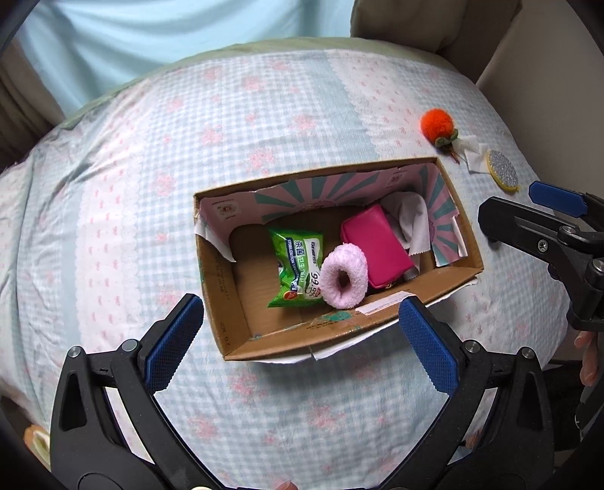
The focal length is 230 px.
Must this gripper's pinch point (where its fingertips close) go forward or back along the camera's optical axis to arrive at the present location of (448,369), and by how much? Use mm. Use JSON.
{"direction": "back", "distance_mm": 70}

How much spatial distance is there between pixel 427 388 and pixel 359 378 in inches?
4.74

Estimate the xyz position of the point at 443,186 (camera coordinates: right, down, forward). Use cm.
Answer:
(19.1, -6.0, 27.1)

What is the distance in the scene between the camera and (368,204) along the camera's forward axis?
0.338 meters

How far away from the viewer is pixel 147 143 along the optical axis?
365 millimetres

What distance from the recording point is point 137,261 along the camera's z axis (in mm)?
298

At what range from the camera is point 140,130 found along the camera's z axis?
0.374m

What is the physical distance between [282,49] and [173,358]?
2.149 feet

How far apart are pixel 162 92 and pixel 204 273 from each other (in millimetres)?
490

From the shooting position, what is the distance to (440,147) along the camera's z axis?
1.309ft

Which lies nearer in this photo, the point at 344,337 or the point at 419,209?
the point at 344,337

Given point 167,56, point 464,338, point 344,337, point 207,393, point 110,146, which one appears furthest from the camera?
point 167,56

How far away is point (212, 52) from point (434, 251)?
2.327 ft

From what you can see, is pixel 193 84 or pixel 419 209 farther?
pixel 193 84

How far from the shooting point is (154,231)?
31.4cm

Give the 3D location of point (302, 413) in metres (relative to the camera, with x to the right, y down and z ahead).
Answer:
(0.000, 0.251, 0.246)

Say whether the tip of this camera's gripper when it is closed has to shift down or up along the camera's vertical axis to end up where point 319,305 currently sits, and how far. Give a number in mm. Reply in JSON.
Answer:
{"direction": "down", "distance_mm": 63}

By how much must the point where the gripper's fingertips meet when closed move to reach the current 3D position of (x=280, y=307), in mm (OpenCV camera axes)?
(-29, 64, 160)

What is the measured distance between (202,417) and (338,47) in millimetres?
848

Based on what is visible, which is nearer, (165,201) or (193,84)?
(165,201)

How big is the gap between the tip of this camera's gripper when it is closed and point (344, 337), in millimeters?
105

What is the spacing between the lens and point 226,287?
0.251 m

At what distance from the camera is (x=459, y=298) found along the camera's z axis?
308 millimetres

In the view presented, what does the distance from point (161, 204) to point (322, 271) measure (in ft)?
0.907

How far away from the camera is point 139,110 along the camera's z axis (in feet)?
1.289

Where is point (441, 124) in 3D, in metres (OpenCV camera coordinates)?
(0.270, -0.207, 0.359)

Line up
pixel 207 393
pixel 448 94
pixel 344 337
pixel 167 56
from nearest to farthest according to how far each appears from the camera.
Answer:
pixel 344 337
pixel 207 393
pixel 448 94
pixel 167 56
